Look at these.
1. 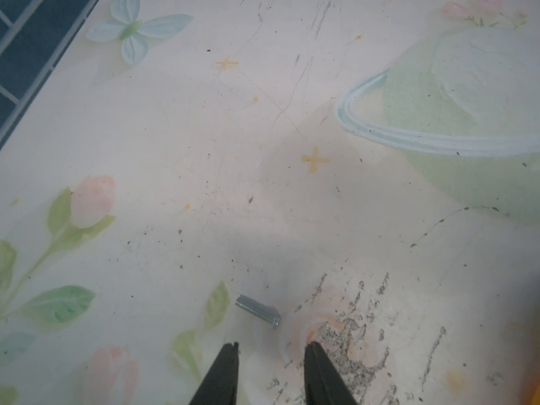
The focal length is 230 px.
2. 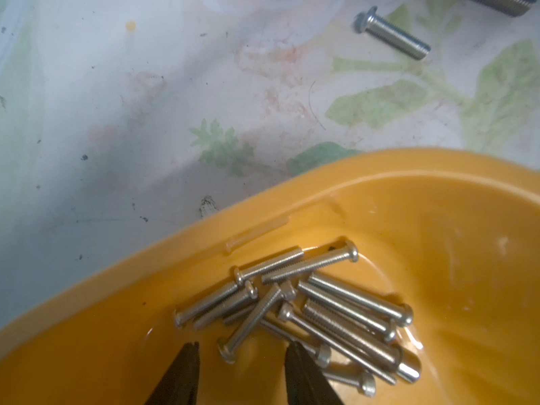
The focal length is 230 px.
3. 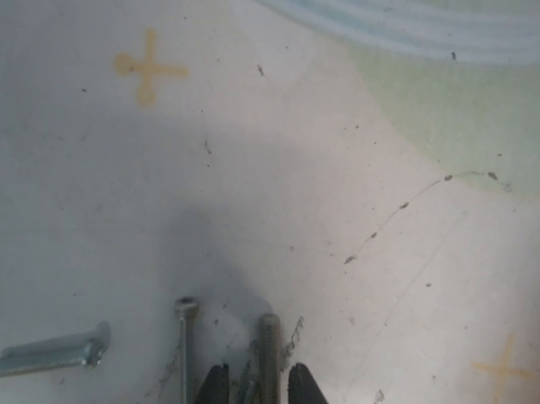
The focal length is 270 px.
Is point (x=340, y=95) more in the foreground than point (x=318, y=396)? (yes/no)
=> no
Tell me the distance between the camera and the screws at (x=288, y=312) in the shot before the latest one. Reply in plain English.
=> The depth at the screws at (x=288, y=312) in the shot before the latest one is 9.7 centimetres.
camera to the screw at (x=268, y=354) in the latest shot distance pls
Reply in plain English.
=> From the look of it, the screw at (x=268, y=354) in the latest shot is 9.6 centimetres from the camera.
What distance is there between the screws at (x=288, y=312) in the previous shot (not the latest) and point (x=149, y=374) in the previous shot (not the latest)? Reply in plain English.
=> In the real scene, the screws at (x=288, y=312) in the previous shot (not the latest) and point (x=149, y=374) in the previous shot (not the latest) are separated by 6.9 centimetres, point to point.
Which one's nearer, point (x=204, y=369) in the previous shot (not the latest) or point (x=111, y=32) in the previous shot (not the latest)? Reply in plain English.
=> Looking at point (x=204, y=369) in the previous shot (not the latest) and point (x=111, y=32) in the previous shot (not the latest), the camera sits closer to point (x=204, y=369) in the previous shot (not the latest).
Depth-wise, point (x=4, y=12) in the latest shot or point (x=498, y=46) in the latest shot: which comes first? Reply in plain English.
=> Of point (x=498, y=46) in the latest shot and point (x=4, y=12) in the latest shot, the one nearer the lens is point (x=4, y=12) in the latest shot.
